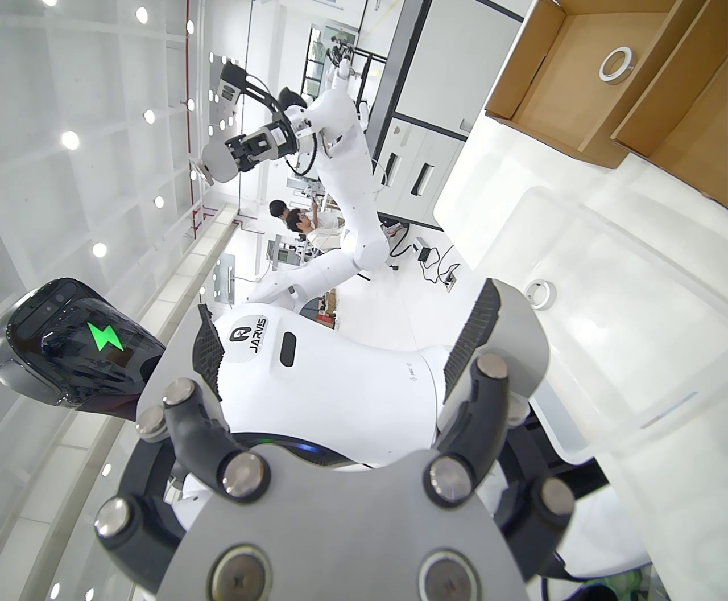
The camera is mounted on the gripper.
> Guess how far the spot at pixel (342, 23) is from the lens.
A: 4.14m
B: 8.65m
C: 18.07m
A
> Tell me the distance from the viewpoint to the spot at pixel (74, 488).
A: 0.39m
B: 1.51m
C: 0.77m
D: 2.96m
D
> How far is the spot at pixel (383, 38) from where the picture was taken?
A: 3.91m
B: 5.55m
A
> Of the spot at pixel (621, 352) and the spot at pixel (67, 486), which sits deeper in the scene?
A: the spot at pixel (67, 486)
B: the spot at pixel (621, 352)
A
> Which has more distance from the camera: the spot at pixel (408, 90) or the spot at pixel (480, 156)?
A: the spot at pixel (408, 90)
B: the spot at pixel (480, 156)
A
